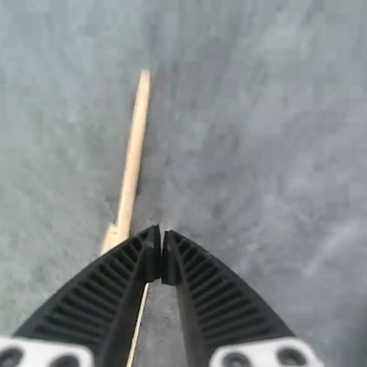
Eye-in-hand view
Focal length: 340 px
the surface at <254, 55> camera depth: 155 millimetres.
viewer distance to the surface at <226, 296>: 97 millimetres.
the surface at <87, 38> observed depth: 173 millimetres.
depth to the loose chopstick seen at <135, 153>: 161 millimetres.
the surface at <83, 219> depth (from camera): 163 millimetres.
the surface at <241, 260> camera range: 148 millimetres.
direct distance the surface at <87, 38>–the loose chopstick seen at <135, 153>: 65 millimetres.
the surface at <338, 236> depth estimate: 142 millimetres.
